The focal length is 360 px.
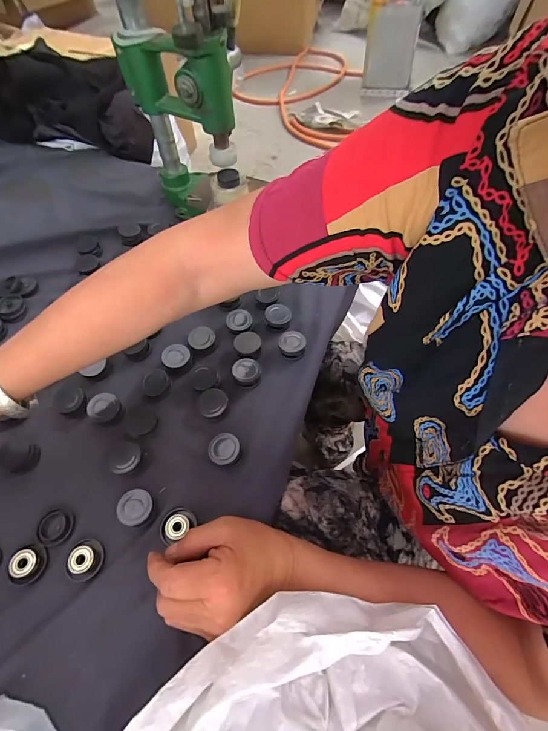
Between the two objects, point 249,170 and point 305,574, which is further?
point 249,170

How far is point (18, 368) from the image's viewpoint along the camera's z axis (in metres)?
0.275

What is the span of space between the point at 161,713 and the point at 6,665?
150 millimetres

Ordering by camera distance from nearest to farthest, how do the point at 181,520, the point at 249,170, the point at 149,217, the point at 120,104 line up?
1. the point at 181,520
2. the point at 149,217
3. the point at 120,104
4. the point at 249,170

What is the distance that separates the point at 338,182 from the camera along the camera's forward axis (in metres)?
0.229

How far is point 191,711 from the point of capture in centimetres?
23.3

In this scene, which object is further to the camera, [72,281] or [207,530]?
[72,281]

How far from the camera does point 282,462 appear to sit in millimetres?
382

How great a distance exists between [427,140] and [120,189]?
0.593 metres

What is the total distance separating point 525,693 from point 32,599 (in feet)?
1.290

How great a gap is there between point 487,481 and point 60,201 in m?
0.736

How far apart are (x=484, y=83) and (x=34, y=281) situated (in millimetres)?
566

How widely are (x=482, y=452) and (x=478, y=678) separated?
0.168m

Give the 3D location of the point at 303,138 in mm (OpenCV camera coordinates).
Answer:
(140, -1064, 1663)

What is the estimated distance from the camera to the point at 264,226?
0.833ft

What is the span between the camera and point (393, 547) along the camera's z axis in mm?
394

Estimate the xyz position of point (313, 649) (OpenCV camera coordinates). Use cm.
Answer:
(2.7, 19.4, 24.3)

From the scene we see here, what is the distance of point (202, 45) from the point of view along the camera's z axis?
393 mm

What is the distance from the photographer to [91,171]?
0.665 m

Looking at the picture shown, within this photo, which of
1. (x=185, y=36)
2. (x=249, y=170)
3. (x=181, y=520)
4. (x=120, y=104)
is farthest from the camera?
(x=249, y=170)

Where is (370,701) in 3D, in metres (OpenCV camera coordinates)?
(0.069, 0.241, 0.255)

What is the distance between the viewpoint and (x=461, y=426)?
257 millimetres

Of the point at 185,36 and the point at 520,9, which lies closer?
the point at 185,36
